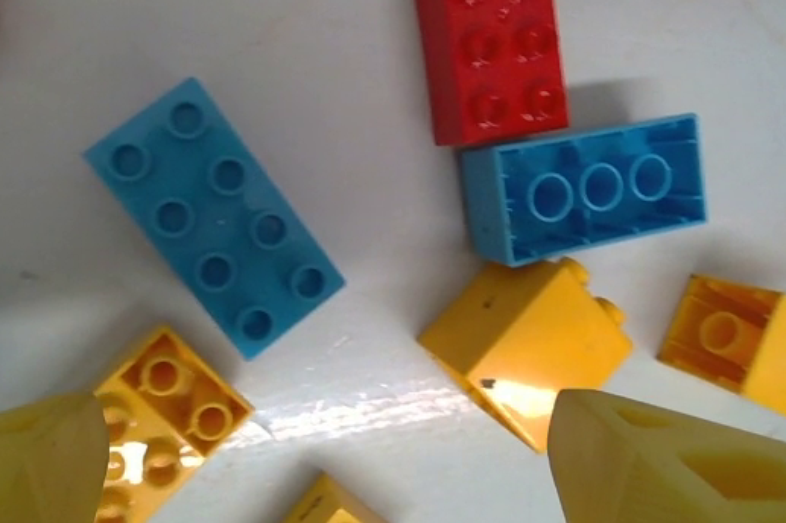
Input: For someone behind the camera facing the same way, is the yellow sloped lego seen at <526, 333> on their right-hand side?
Output: yes
Input: Horizontally speaking, is the yellow sloped lego seen at <526, 333> between the yellow cube seen at <736, 333> and the left edge of the image?
Output: yes
Input: For the longest reach from an image edge to the yellow cube seen at <736, 333>, should the arm enter from the left or right edge?
Output: left
